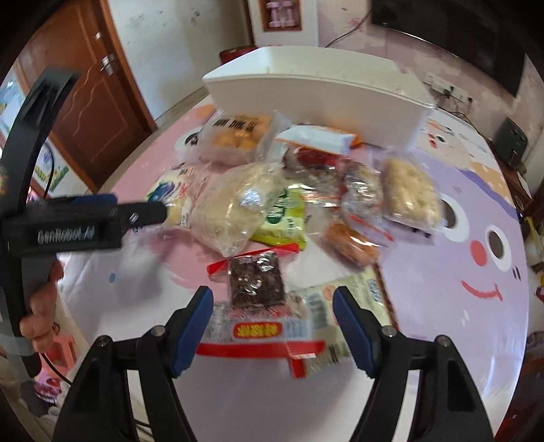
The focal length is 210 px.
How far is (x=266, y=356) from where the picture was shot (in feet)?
0.361

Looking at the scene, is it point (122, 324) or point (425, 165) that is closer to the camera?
point (122, 324)

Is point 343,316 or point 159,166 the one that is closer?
point 343,316

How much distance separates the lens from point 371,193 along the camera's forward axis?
0.159 m

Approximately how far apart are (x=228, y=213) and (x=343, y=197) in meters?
0.092

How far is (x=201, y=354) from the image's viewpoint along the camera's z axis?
114 mm

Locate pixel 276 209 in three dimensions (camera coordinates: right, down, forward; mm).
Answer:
(3, -21, 179)

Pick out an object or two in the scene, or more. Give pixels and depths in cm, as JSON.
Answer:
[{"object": "red-labelled packet", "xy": [258, 332], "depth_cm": 12.3}]

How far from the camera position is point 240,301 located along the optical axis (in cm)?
13.9

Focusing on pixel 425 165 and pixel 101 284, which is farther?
pixel 425 165

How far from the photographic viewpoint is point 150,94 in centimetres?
144.1

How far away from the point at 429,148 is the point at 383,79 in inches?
7.88

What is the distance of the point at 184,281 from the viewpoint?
6.90 inches

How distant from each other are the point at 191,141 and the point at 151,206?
12.8cm

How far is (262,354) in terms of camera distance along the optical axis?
0.111m

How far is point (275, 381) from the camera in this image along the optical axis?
0.418 ft

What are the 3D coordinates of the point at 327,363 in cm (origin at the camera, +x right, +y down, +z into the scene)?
(3.8, 9.0, 12.1)

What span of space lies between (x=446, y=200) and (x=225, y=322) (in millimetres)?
272
